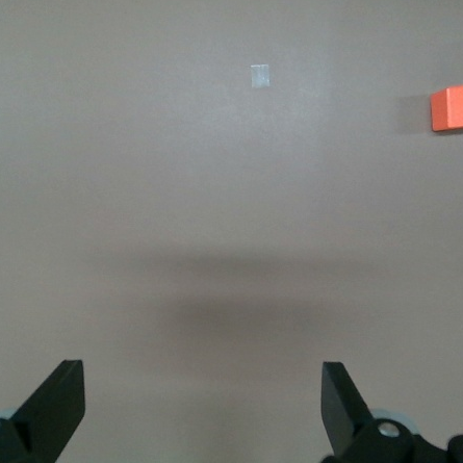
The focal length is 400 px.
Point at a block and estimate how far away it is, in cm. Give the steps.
Pixel: (461, 106)
Edges: (457, 85), (462, 127)
Apparent size = sqrt((462 - 457)^2 + (127 - 85)^2) = 42 px
Actual size ≈ 5.0 cm
Distance = focal length * actual size / apparent size = 400 * 5.0 / 42 = 47.6 cm
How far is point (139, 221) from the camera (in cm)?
58.1
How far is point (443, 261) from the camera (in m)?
0.560
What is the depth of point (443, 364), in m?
0.579
